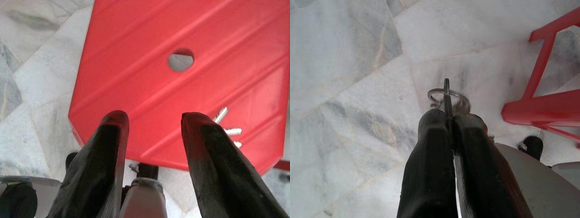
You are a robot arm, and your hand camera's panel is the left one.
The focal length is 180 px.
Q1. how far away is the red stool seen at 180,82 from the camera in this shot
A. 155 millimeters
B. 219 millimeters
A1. B

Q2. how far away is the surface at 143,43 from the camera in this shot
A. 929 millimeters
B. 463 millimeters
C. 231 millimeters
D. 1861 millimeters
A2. C

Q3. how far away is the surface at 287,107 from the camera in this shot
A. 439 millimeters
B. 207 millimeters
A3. B

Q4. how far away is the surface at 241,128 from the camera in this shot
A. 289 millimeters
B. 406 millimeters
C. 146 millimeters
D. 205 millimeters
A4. D

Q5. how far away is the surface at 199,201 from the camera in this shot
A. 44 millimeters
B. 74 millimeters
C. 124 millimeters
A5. B

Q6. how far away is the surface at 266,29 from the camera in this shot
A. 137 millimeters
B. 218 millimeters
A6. B

